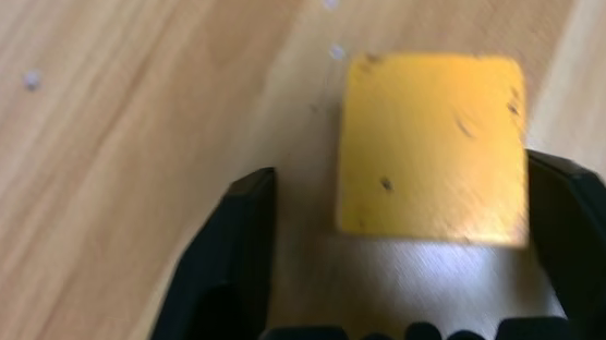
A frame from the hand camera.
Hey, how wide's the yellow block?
43 millimeters.
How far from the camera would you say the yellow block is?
100 millimeters.
